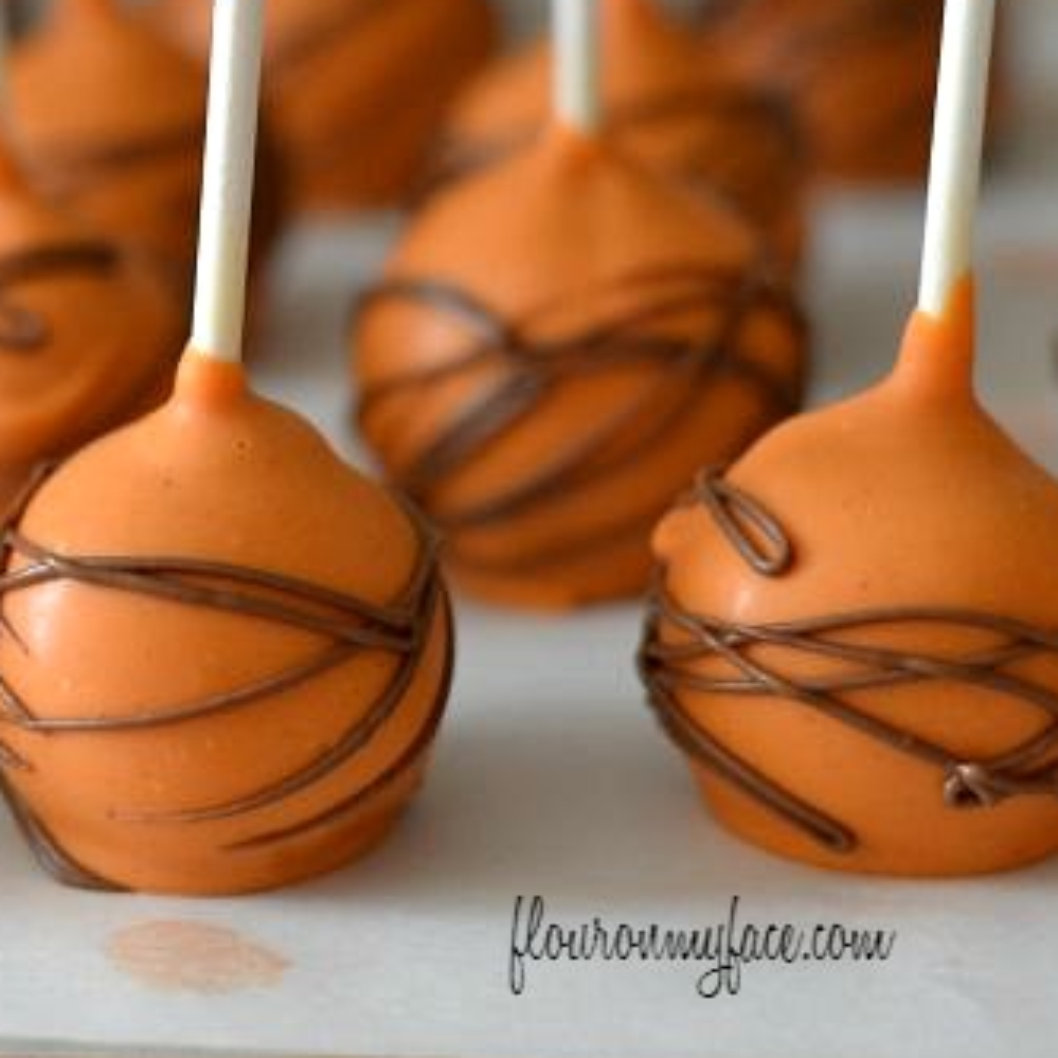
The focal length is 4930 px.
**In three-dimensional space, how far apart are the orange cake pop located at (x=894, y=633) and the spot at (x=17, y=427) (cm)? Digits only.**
9.6

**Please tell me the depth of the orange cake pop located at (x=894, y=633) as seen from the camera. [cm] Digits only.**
38.6

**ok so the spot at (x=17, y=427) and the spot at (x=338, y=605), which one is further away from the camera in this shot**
spot at (x=17, y=427)

